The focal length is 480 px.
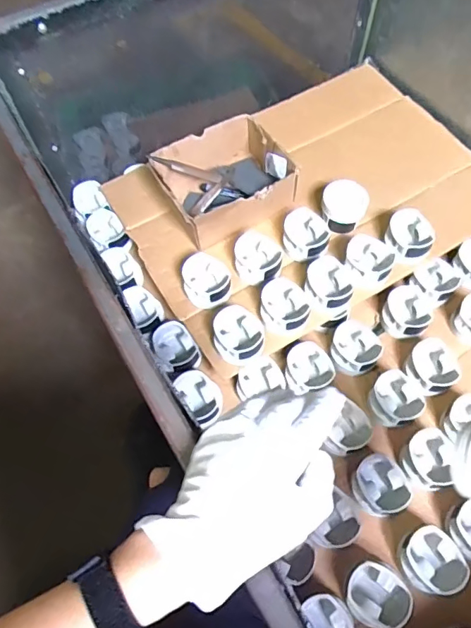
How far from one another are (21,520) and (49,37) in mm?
925

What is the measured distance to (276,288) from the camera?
0.75 m

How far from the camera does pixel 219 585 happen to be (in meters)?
0.30

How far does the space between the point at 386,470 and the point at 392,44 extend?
31.84 inches

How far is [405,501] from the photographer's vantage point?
64.2 centimetres

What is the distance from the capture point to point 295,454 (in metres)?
0.35

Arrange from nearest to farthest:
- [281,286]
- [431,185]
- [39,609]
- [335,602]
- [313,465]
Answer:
[39,609] < [313,465] < [335,602] < [281,286] < [431,185]

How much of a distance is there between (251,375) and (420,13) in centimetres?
72.1

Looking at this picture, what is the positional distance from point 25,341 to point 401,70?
104.9 cm

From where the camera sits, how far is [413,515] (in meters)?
0.67

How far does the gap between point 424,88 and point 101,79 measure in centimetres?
61.3

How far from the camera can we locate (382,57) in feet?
3.24

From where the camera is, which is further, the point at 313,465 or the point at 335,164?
the point at 335,164

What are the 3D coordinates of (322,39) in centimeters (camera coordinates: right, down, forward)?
(32.7, -103.1, 180.8)

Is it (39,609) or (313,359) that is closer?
(39,609)

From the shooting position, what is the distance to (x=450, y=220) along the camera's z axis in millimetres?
850

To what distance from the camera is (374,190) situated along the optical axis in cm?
89.1

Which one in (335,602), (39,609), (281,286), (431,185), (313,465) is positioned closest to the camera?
(39,609)

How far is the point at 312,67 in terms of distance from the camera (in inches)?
70.38

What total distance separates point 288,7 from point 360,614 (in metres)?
1.87

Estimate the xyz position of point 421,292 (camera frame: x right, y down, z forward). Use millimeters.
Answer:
(310, -36, 803)

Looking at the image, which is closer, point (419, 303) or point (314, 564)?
point (314, 564)

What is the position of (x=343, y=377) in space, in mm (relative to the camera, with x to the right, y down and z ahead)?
(175, 102, 778)
